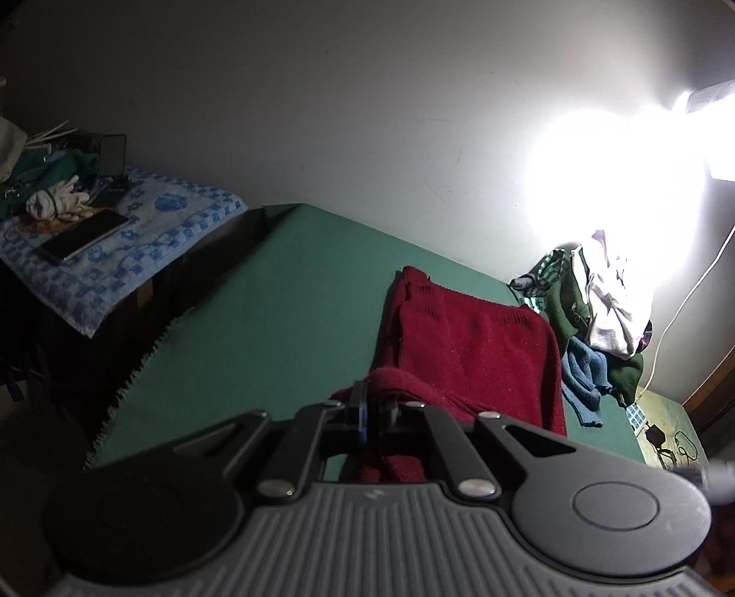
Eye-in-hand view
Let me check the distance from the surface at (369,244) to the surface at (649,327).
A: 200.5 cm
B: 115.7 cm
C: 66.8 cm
C
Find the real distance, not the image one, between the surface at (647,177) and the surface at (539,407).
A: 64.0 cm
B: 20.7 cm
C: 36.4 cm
A
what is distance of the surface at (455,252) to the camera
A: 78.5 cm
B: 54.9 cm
A
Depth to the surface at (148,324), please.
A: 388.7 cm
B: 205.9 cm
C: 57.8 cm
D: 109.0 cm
C
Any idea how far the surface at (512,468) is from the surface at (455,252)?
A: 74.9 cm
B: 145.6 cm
A
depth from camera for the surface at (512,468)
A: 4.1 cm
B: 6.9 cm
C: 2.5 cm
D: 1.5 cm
B
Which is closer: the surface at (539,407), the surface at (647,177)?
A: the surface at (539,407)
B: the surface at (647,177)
A
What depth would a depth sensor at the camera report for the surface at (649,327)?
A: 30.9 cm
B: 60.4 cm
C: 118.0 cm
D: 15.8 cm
B
